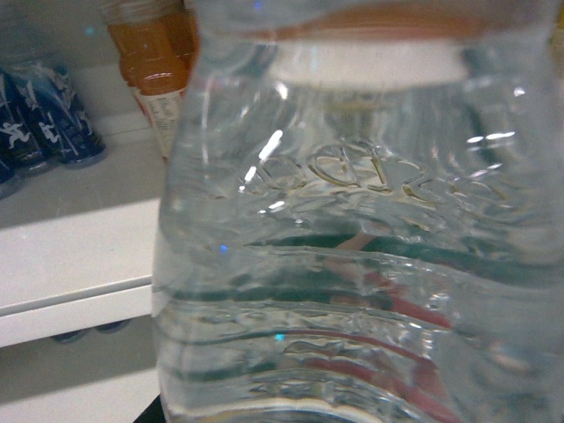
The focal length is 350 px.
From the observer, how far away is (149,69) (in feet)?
1.298

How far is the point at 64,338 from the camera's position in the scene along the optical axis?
62.9 centimetres

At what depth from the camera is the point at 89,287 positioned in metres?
0.310

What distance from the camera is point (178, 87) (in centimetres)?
40.7

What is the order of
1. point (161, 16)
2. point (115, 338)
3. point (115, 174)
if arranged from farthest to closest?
point (115, 338)
point (115, 174)
point (161, 16)

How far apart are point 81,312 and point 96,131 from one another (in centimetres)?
32.1

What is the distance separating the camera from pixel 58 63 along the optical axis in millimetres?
455

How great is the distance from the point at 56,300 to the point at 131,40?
28.5 cm

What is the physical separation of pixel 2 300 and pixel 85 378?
1.102 feet

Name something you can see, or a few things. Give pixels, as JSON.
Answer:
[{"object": "water bottle", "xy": [361, 248]}]

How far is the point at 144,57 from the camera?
0.394 metres

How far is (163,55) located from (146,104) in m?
0.059

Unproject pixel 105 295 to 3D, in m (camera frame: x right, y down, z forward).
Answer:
(-0.160, 0.065, 0.307)

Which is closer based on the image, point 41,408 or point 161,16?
point 161,16

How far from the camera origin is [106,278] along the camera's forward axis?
31.8cm

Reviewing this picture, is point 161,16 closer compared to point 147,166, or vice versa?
point 161,16

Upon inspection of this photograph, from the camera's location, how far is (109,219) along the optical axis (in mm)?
400

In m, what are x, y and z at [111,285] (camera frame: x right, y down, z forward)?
(-0.156, 0.057, 0.310)
